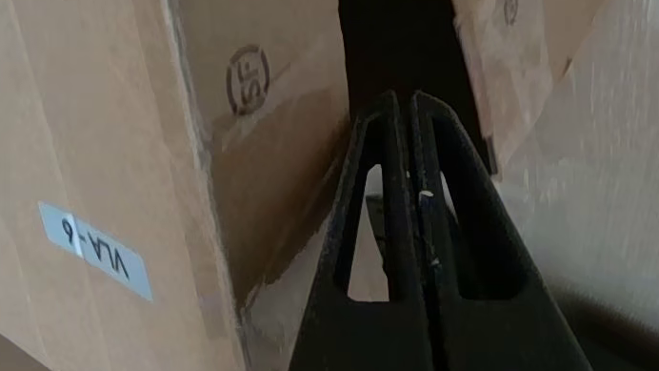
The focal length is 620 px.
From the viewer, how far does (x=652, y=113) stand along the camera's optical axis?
0.927 ft

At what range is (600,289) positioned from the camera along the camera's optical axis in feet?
1.30

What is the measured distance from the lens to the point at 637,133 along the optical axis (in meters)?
0.30

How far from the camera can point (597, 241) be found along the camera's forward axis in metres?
0.37

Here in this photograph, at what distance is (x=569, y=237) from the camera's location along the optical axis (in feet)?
1.24

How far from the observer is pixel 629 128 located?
0.30m

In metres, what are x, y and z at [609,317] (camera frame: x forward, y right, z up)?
(0.412, 0.189, -0.088)

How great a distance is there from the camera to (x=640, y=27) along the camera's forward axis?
25.6 centimetres

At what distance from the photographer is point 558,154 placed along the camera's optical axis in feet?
1.10

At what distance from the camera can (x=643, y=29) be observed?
256 millimetres
